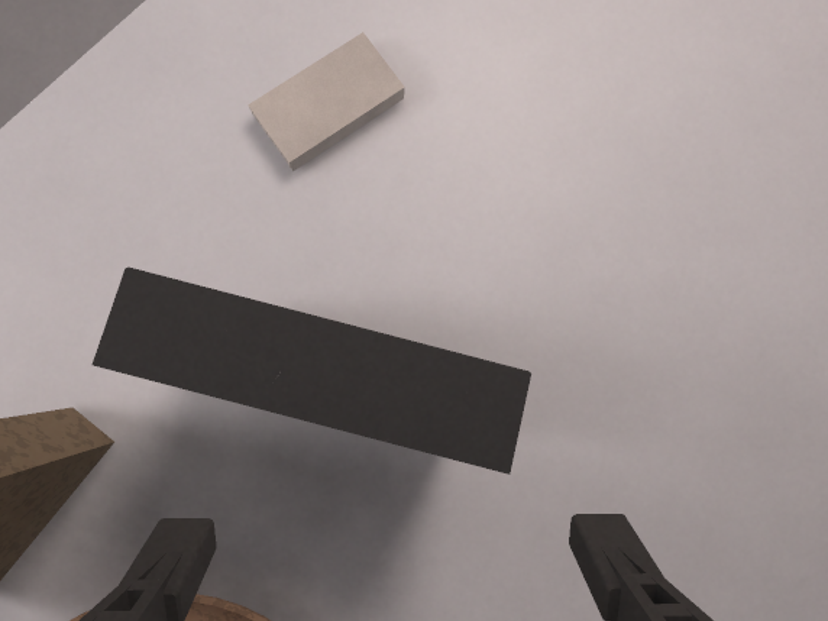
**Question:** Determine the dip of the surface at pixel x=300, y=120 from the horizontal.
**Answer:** 0 deg

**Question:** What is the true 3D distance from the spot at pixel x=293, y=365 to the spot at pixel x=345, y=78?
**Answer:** 0.15 m

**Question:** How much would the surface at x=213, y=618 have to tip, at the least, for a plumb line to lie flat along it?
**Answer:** 67 deg

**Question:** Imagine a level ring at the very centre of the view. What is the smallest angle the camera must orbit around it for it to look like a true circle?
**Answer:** 6 deg

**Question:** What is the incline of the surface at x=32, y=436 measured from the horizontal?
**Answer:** 90 deg

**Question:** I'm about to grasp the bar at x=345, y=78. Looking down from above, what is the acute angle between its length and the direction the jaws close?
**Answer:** 35 deg

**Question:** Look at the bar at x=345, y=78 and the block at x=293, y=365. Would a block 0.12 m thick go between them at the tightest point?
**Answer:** Nope

